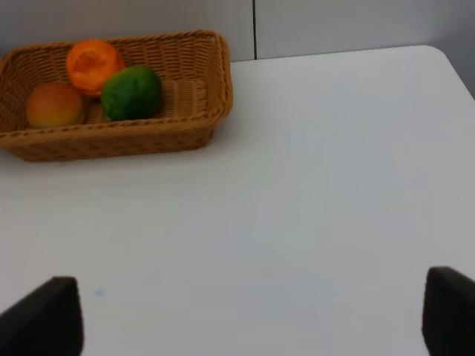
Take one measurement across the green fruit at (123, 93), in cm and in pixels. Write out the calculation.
True span: about 7.3 cm
Endpoints: (101, 95), (162, 90)
Span in pixels = sqrt((162 - 101)^2 + (95 - 90)^2) = 61 px
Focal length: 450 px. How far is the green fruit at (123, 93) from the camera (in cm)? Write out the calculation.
Distance = focal length * true span / span in pixels = 450 * 7.3 / 61 = 53.9 cm
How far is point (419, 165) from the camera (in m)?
0.510
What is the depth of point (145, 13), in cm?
61.6
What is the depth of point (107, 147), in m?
0.520
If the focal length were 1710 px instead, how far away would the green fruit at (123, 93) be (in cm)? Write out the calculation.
Distance = focal length * true span / span in pixels = 1710 * 7.3 / 61 = 204.6 cm
